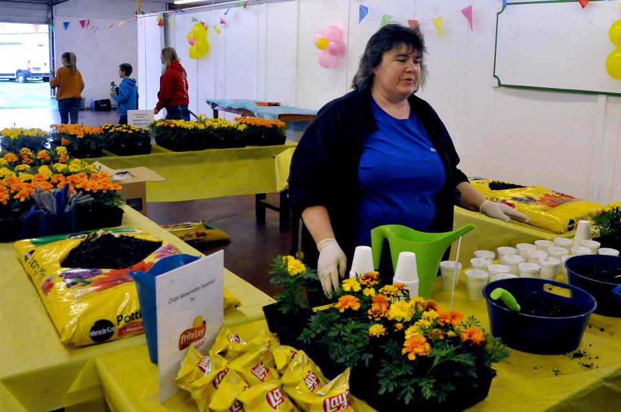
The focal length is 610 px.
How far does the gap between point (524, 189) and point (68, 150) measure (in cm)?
280

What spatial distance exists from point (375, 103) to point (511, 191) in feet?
5.19

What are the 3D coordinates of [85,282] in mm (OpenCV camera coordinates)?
(-564, 192, 1524)

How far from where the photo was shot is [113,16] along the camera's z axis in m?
15.6

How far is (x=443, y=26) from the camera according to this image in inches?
218

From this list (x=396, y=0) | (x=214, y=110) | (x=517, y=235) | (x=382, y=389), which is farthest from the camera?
(x=214, y=110)

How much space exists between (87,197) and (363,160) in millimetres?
971

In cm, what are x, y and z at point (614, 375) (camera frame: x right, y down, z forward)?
(64, 36, 128)

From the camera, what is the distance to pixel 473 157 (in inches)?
214

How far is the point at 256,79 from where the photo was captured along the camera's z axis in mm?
8969

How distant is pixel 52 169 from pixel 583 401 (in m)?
2.06

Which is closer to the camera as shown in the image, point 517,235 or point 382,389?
point 382,389

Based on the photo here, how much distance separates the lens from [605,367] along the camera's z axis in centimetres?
129

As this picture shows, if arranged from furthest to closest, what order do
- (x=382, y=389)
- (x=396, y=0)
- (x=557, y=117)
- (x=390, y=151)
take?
(x=396, y=0), (x=557, y=117), (x=390, y=151), (x=382, y=389)

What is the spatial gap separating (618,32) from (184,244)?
329 cm

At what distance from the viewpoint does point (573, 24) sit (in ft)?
14.2

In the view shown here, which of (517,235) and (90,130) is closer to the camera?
(517,235)

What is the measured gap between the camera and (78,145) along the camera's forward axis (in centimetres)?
395

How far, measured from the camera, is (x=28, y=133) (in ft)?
12.4

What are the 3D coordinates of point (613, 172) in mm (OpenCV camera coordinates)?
(2142, -238, 4293)

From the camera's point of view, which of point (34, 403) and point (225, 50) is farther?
point (225, 50)

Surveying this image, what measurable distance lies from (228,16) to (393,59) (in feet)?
26.3

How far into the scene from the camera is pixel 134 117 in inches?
173
